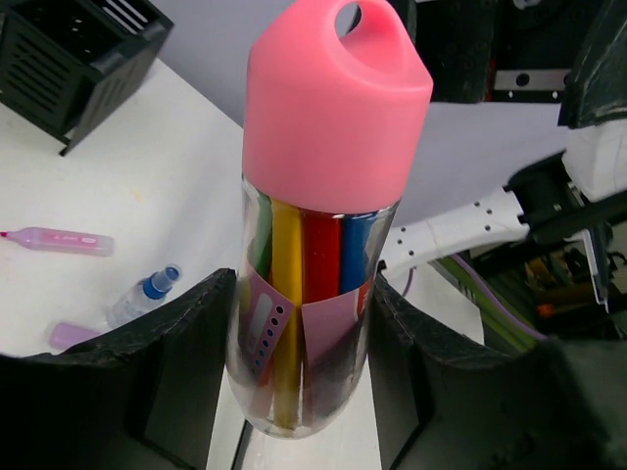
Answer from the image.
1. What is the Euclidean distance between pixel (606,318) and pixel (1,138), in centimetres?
The distance from pixel (606,318) to pixel (1,138) is 421.7 cm.
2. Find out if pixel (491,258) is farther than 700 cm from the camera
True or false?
False
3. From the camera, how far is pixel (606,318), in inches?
The distance from the camera to pixel (606,318) is 131.7 in.
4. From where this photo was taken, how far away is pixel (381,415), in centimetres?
Relative to the camera, pixel (381,415) sits at a depth of 11.1 cm.
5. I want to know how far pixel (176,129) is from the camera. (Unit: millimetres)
Pixel (176,129) appears at a camera distance of 606 mm.
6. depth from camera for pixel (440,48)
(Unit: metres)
The camera is separated from pixel (440,48) by 0.196 m.
